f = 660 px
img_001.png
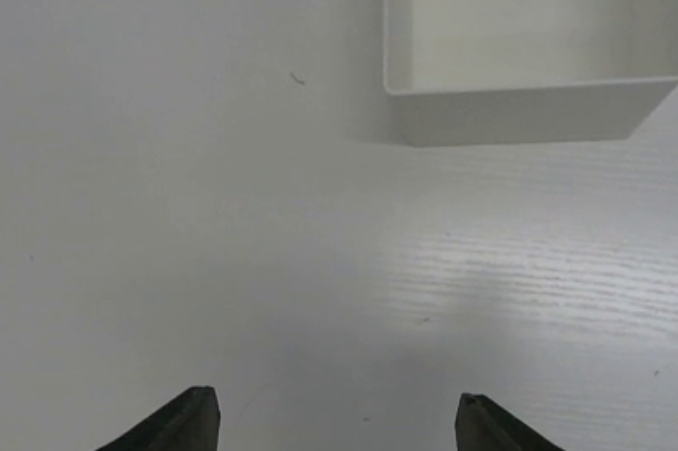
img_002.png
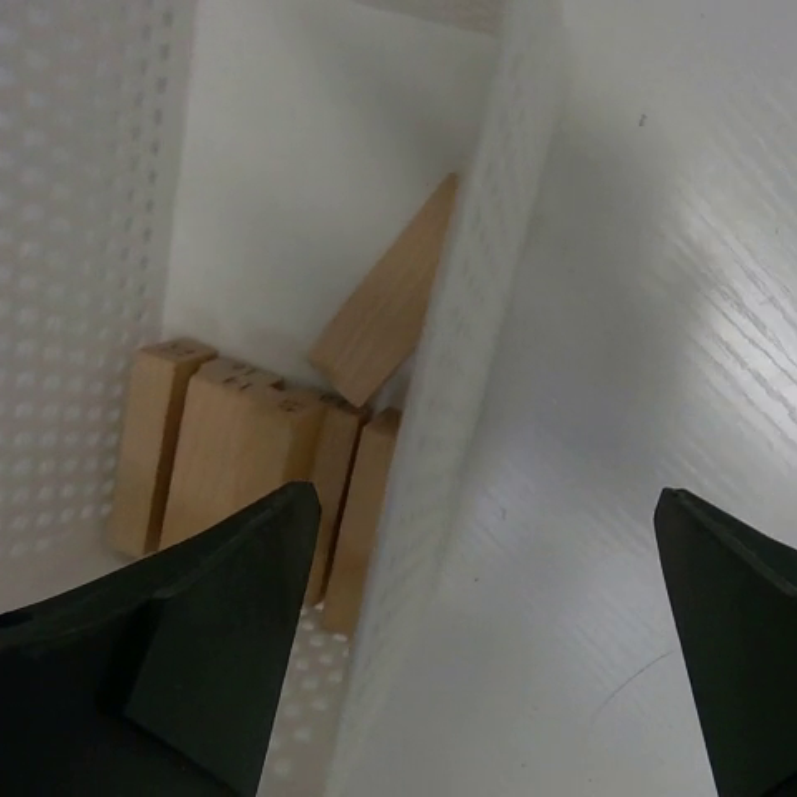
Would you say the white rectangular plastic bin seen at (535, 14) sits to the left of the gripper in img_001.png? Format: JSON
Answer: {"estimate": false}
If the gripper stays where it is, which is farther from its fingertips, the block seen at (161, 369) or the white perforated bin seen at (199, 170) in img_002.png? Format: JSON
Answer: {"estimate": "white perforated bin"}
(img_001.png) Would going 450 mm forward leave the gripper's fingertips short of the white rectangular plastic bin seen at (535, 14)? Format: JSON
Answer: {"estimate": false}
